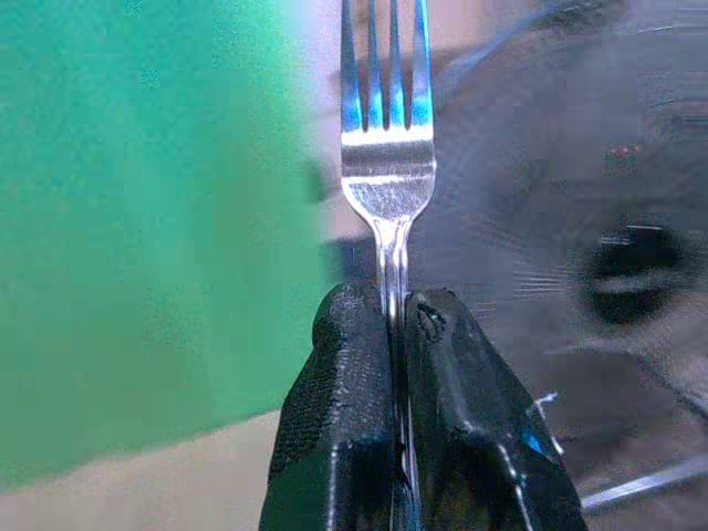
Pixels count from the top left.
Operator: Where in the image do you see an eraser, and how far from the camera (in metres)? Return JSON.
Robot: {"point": null, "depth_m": null}
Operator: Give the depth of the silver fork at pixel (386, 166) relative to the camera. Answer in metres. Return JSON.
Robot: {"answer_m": 0.113}
